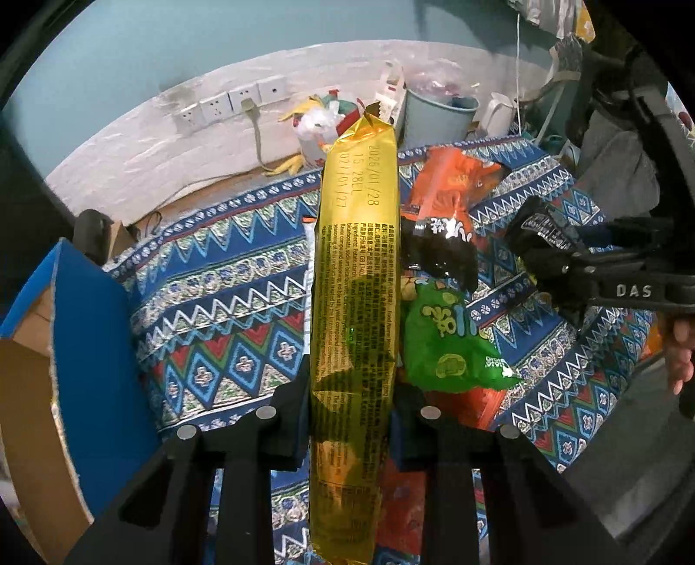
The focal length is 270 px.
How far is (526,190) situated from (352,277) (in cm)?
36.6

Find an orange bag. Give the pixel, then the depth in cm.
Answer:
(448, 191), 20.3 cm

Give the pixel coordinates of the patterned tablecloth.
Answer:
[217,304]

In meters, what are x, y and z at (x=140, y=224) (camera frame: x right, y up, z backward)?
(-0.746, 0.248, -0.733)

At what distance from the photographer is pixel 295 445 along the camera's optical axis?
6.7cm

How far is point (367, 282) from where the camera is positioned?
0.287 ft

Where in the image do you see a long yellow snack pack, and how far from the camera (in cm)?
(356, 270), 8.8 cm

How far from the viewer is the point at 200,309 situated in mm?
212

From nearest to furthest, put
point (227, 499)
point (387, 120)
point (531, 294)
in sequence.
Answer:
1. point (227, 499)
2. point (531, 294)
3. point (387, 120)

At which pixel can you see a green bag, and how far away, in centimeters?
(448, 343), 14.0 centimeters

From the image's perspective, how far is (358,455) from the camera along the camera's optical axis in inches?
3.18

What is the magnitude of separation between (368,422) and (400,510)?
0.287 feet

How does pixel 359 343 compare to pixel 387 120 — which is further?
pixel 387 120

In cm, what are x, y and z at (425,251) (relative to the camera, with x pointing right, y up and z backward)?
(6.6, 3.4, -21.0)

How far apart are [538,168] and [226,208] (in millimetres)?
454

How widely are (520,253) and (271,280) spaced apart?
208mm

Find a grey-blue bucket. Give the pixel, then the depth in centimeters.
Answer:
(435, 117), 61.9 centimeters

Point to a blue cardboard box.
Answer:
(87,348)

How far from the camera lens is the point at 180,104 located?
48.4cm

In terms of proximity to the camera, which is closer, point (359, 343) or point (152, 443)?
point (359, 343)

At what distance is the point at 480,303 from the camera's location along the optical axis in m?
0.241

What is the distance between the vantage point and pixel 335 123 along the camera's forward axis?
1.807 ft

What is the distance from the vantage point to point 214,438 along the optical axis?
2.61 inches
